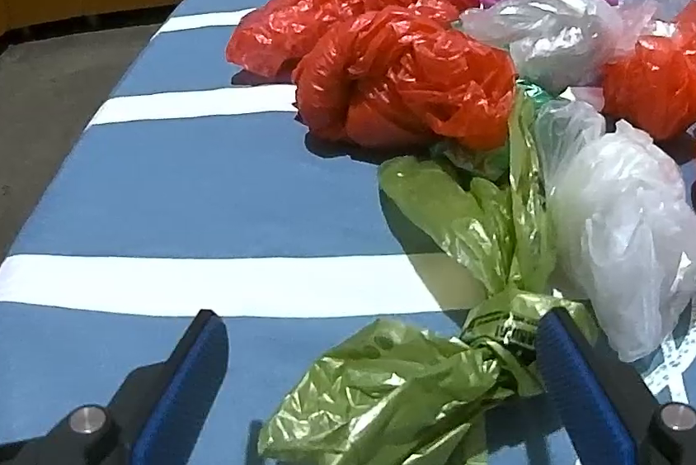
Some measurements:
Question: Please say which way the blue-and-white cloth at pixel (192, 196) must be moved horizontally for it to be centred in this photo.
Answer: Right

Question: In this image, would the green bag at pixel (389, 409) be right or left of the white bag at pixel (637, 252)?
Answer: Left

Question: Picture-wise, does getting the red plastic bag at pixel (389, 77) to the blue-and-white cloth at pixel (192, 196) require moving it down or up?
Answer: Down

